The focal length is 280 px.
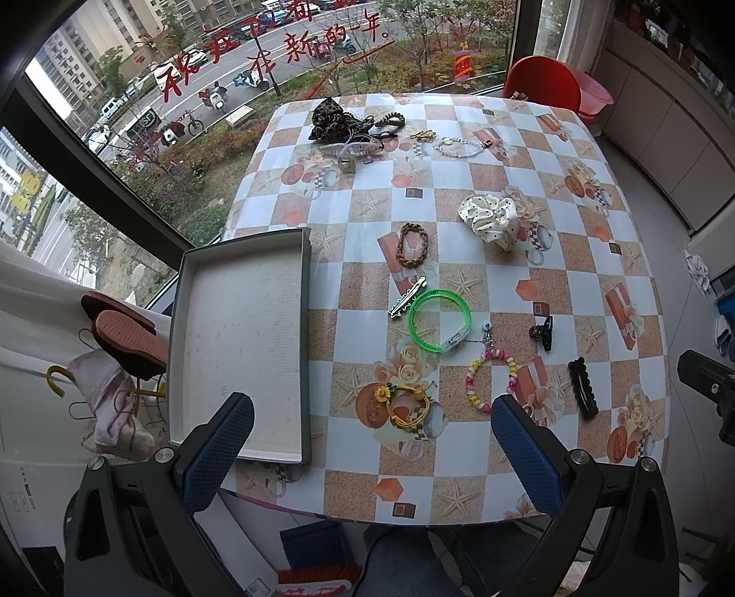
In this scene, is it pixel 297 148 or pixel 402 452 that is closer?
pixel 402 452

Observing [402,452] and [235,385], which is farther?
[235,385]

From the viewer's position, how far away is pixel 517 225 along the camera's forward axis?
1.032 feet

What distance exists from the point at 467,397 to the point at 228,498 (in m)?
1.005

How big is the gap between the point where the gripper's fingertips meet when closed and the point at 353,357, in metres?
0.210

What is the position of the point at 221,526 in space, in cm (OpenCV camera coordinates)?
(-51.3, 72.8, 66.5)

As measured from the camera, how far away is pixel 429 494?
0.277 meters

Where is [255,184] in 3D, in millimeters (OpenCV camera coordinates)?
(-209, -235, 446)

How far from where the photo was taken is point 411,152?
430 millimetres

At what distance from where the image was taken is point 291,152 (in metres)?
0.463

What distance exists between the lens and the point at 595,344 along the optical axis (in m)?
0.299

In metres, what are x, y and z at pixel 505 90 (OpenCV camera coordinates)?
(0.551, -0.920, 0.795)

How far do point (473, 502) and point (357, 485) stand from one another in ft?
0.463

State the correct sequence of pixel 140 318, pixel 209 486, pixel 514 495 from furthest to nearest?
pixel 140 318
pixel 514 495
pixel 209 486

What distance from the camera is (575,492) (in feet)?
0.164

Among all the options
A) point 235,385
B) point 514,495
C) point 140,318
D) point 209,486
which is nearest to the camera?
point 209,486

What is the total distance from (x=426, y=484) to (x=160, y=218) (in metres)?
0.929

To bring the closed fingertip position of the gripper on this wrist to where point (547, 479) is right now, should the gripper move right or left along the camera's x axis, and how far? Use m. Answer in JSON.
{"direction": "right", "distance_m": 0.054}

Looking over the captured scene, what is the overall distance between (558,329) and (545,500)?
321 mm

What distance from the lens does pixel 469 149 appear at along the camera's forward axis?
1.380 feet

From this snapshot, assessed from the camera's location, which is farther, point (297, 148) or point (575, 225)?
point (297, 148)

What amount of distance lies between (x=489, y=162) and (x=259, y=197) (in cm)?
40.0

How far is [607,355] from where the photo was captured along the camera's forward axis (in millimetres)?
291

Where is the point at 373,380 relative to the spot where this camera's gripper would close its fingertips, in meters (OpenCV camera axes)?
(0.003, 0.043, 0.197)

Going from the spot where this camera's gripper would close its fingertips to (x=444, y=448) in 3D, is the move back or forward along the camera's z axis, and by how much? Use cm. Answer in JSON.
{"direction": "forward", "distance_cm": 16.3}

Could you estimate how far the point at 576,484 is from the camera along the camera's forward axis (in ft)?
0.173

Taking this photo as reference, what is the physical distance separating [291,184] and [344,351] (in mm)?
300
